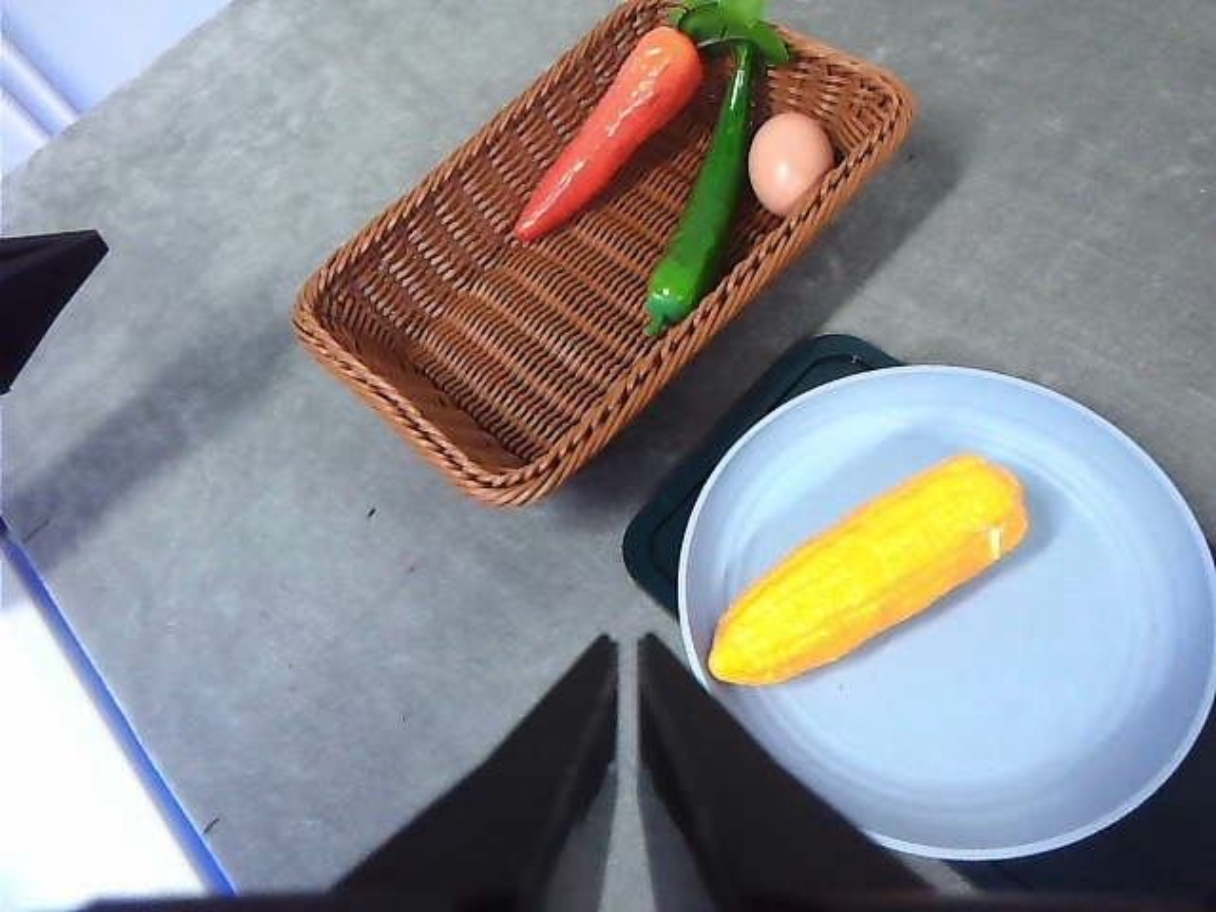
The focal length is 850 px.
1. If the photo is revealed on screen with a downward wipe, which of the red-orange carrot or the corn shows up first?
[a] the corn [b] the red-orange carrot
[b] the red-orange carrot
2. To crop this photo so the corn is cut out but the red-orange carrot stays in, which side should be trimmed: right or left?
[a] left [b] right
[b] right
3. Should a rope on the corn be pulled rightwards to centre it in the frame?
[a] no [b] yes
[a] no
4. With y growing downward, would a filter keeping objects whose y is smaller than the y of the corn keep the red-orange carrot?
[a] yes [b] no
[a] yes
